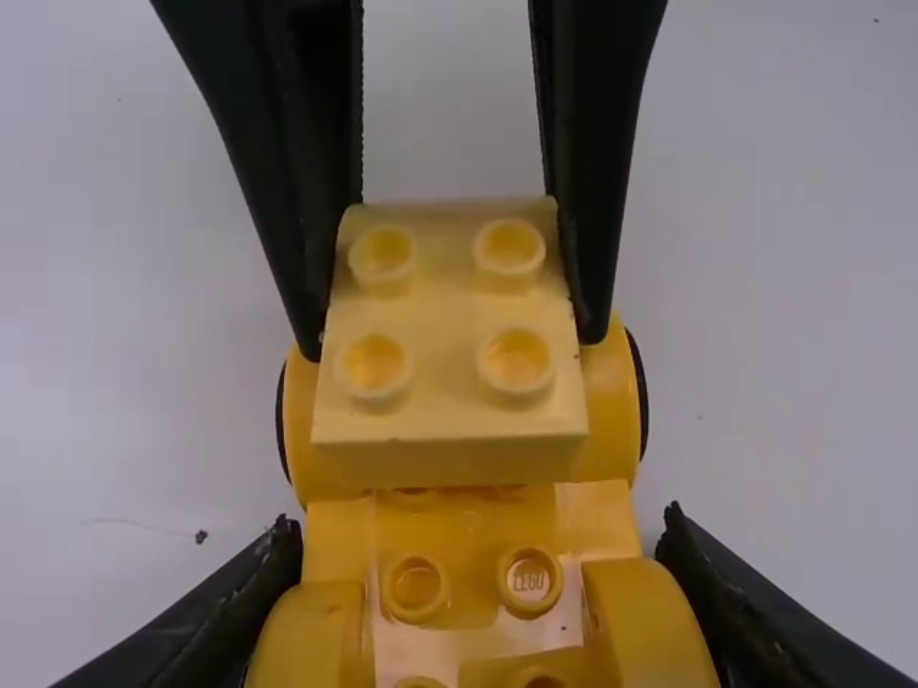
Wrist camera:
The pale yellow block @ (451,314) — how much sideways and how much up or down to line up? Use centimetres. 0.3 centimetres left, then 4.4 centimetres up.
